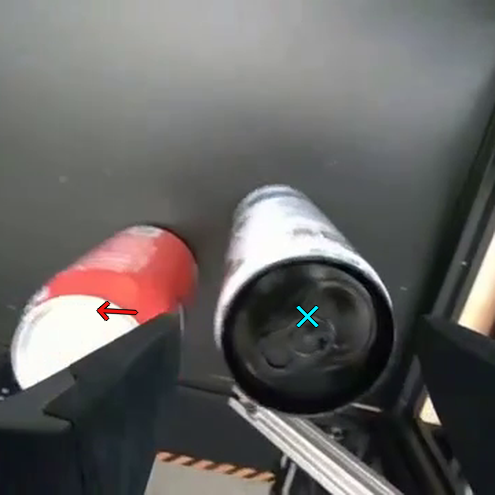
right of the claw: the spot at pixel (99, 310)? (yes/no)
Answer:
No.
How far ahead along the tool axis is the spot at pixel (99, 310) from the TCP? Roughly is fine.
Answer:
That'd be 5 centimetres.
